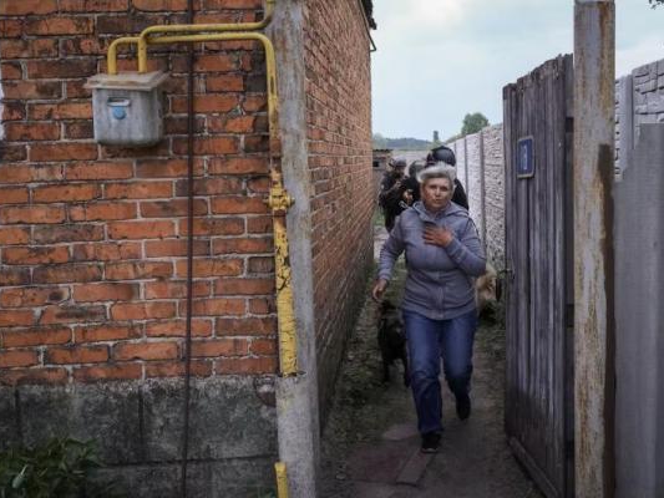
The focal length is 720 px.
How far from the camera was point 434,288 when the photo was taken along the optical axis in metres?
4.71

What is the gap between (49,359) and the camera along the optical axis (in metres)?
3.55

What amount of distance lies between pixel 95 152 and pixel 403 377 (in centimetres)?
389

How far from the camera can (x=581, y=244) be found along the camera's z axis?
11.2ft

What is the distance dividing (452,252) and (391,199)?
12.7ft

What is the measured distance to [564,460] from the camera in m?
3.75

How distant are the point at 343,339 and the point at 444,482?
7.98 feet

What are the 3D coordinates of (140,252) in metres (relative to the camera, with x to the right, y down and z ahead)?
(-0.94, 0.02, 3.52)

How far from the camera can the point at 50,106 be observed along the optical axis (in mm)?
3422

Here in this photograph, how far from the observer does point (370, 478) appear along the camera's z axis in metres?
4.54

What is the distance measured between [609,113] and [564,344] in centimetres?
116

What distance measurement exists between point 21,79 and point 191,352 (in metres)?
1.54

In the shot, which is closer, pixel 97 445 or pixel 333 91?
pixel 97 445

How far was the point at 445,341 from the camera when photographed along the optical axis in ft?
15.9

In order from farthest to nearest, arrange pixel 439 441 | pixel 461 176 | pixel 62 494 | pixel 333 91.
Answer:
1. pixel 461 176
2. pixel 333 91
3. pixel 439 441
4. pixel 62 494

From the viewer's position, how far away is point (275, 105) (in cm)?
341

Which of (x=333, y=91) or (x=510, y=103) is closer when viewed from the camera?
(x=510, y=103)

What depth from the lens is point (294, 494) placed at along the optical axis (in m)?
3.67

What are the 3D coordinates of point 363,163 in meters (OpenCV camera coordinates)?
(0.45, -1.23, 10.36)

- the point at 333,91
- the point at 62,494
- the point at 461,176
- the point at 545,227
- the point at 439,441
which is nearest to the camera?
the point at 62,494

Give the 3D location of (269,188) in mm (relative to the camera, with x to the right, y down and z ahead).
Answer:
(-305, -296, 3519)

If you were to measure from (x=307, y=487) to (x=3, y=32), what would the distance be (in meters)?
2.67

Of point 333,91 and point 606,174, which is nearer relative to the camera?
point 606,174
